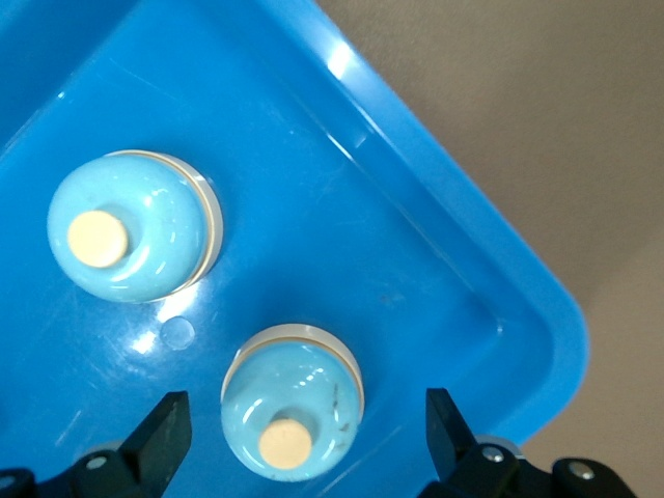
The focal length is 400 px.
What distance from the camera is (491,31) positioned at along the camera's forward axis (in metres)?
0.172

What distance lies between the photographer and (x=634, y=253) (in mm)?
189

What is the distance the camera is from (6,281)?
18.2 centimetres

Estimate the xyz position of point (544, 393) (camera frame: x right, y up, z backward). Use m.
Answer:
(0.087, -0.059, -0.165)

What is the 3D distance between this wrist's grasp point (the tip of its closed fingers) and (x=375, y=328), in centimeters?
4.6

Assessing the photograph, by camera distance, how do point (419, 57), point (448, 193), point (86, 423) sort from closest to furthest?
point (448, 193) < point (419, 57) < point (86, 423)

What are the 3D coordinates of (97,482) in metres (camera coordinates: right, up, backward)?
(-0.057, -0.056, -0.096)

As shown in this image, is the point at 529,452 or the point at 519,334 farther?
the point at 529,452

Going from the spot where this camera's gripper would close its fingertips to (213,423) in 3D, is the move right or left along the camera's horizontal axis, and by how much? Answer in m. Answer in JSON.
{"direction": "left", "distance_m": 0.049}

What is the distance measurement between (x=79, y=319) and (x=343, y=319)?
0.124 m

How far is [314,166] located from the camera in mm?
176

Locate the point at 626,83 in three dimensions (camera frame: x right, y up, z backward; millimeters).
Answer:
(130, 74, -177)

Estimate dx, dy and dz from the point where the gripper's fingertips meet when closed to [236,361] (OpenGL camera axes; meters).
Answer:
(-0.033, 0.011, -0.013)

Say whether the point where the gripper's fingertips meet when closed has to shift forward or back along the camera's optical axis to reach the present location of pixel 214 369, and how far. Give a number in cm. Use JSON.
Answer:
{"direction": "forward", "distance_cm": 2.8}

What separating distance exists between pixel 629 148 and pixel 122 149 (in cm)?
22.7

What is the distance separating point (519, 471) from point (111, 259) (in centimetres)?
13.9

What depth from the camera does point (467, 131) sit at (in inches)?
7.03

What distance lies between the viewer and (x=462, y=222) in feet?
0.501

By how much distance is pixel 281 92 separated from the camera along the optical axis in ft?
0.560

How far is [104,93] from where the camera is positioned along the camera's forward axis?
17.0cm

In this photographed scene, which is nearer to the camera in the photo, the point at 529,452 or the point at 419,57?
the point at 419,57

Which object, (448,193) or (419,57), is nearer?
(448,193)

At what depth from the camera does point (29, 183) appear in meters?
0.175

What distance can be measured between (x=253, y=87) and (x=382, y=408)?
0.160 m

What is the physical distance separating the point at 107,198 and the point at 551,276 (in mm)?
169

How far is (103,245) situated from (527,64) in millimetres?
187

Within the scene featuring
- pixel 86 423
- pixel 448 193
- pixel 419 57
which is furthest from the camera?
pixel 86 423
